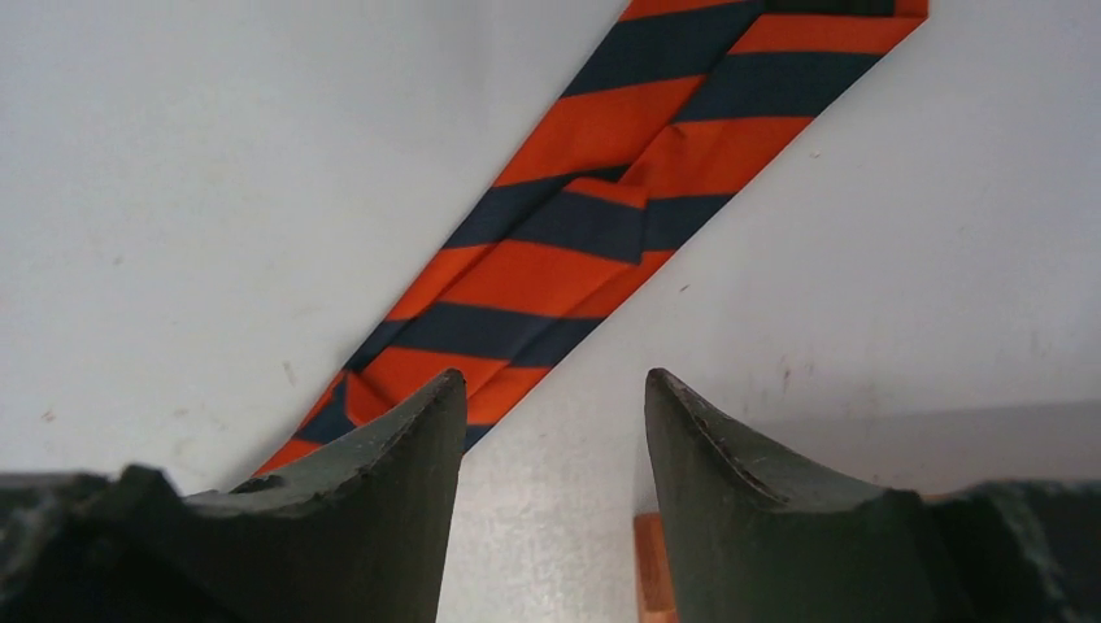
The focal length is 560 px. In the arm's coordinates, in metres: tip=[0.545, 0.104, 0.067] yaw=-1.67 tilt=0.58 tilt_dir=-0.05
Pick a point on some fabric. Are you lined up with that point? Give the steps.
Fabric: pixel (713, 74)
Where the gripper would land: (558, 323)
Offset right in the picture ~ 0.047 m
Offset up in the picture ~ 0.080 m
Picture right, in the arm's axes = (cos(yaw), sin(yaw)) = (cos(-1.67), sin(-1.67)) = (-0.099, -0.995)
Picture up, in the arm's axes = (-sin(yaw), cos(yaw)) = (0.995, -0.099)
Move = offset right * picture right + offset up * picture up = 0.047 * (-0.099, -0.995) + 0.080 * (0.995, -0.099) = (0.075, -0.055) m
Goal = tip + move = (0.545, 0.104) + (0.075, -0.055) = (0.620, 0.049) m
Length of the move = sqrt(0.075**2 + (-0.055)**2) = 0.093 m
Lined up (within 0.02 m)? 0.093 >= 0.02, so no
